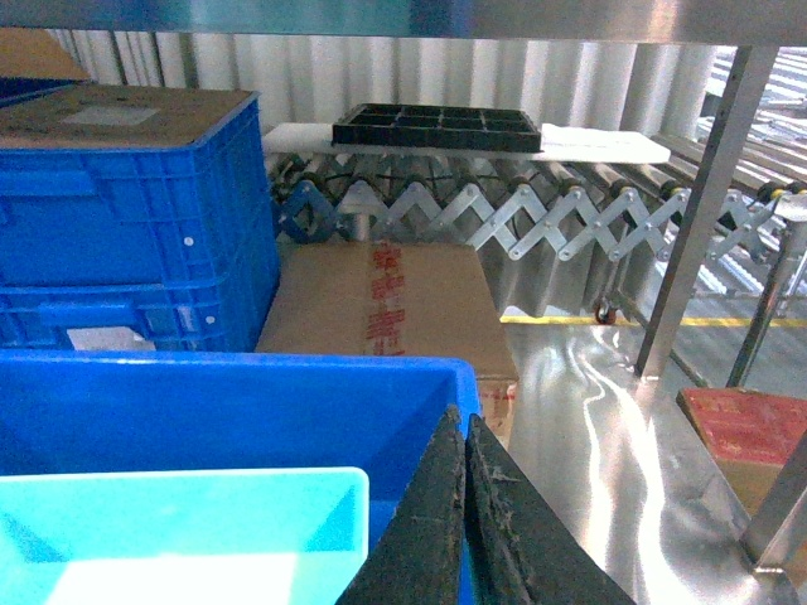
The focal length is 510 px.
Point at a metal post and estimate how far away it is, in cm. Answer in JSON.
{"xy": [752, 66], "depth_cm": 69.7}
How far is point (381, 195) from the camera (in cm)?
105.7
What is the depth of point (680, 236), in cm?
86.3
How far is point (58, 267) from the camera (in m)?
0.586
